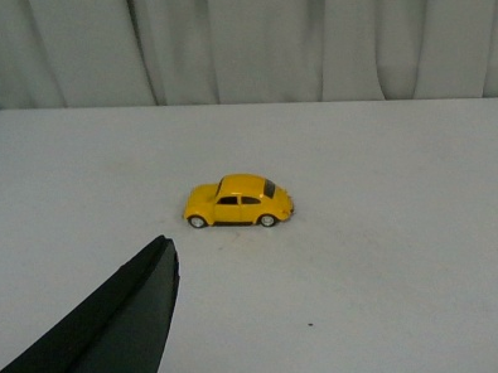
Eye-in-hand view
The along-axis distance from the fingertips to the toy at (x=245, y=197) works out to 28 cm.
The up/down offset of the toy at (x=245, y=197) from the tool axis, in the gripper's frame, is 21 cm down.
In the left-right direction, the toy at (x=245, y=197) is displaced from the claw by 7 cm left.
